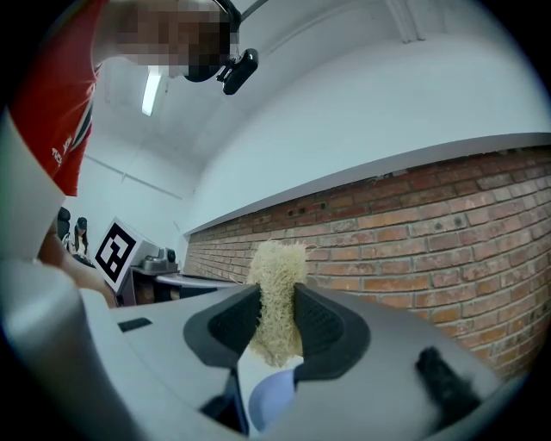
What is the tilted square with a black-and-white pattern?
It looks like a printed visual marker, such as an ArUco tag.

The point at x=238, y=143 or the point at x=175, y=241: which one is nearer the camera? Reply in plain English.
The closer one is the point at x=238, y=143.

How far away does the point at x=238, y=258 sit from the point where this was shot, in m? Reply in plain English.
Looks like 0.9 m.

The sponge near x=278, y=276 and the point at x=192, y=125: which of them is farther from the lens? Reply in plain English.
The point at x=192, y=125 is further.

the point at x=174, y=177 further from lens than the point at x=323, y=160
Yes

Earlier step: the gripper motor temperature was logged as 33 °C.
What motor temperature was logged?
The logged gripper motor temperature was 33 °C.

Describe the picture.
A fisheye view shows a black two-fingered gripper holding a rough, pale yellow object over a grey surface, with a brick and white wall behind and a person in red at the left.

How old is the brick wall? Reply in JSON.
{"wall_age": null, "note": "can't tell from the photo"}

